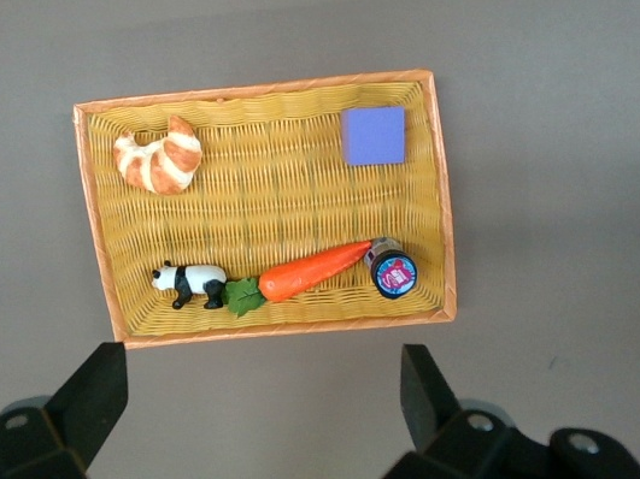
[request] would the orange-yellow tray basket be more than 50 centimetres across
(1) Yes
(2) No
[reply] (2)
[request] please estimate depth for the orange-yellow tray basket
(1) 24.3 centimetres
(2) 35.7 centimetres
(3) 77.1 centimetres
(4) 52.5 centimetres
[reply] (4)
[request] real length of the orange-yellow tray basket?
(1) 39.7 centimetres
(2) 21.1 centimetres
[reply] (1)
